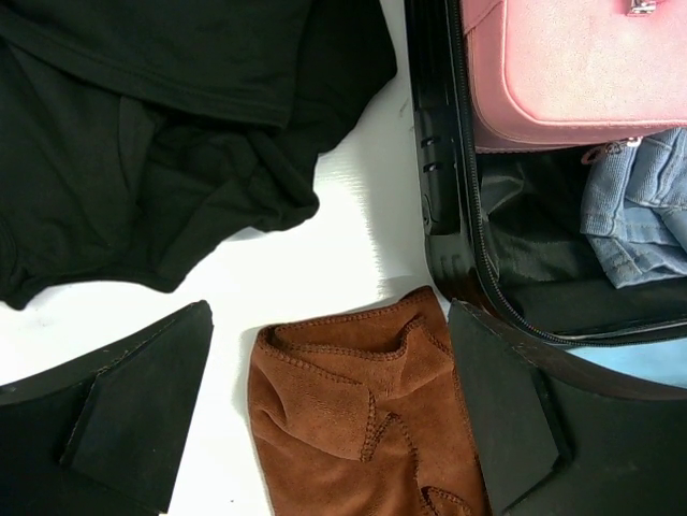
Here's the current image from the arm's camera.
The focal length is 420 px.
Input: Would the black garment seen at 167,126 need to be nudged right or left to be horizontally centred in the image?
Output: right
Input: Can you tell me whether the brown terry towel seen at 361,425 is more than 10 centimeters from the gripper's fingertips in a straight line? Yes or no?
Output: yes
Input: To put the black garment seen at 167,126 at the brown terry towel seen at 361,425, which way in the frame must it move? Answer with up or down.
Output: down
